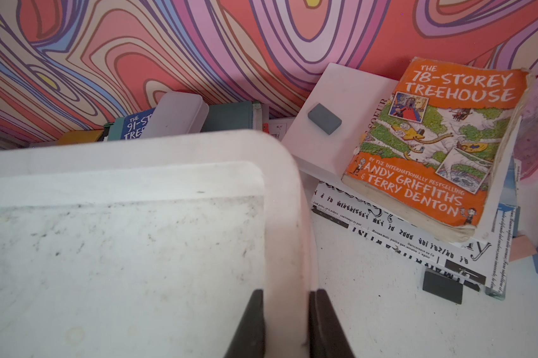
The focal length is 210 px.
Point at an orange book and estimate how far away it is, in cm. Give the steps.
Position in the image: (428, 158)
Opposite edges: (402, 217), (487, 69)
Span in pixels = √((487 - 402)² + (217 - 69)²) = 171 px
Actual span ≈ 20.1 cm
Distance = focal length · actual span / span in pixels = 210 · 20.1 / 171 = 24.7 cm
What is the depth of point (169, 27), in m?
0.312
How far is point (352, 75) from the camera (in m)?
0.333
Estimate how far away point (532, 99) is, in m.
0.361
